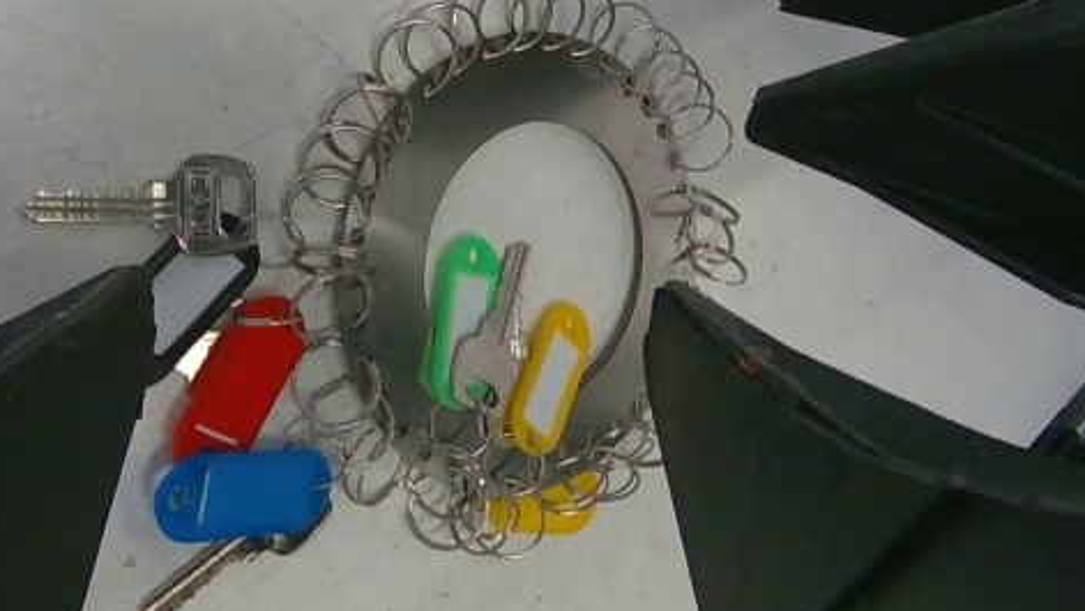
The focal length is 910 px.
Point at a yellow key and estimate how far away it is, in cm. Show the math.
Location: (556, 365)
Opposite edges: (527, 450), (575, 305)
Span in the image = √((575 − 527)² + (450 − 305)²) = 153 px
Real span ≈ 4.7 cm
Depth = focal length × real span ÷ span in the image = 910 × 4.7 ÷ 153 = 28.0 cm
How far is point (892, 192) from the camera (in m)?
0.202
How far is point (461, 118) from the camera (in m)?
0.259
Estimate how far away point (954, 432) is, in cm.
8.6
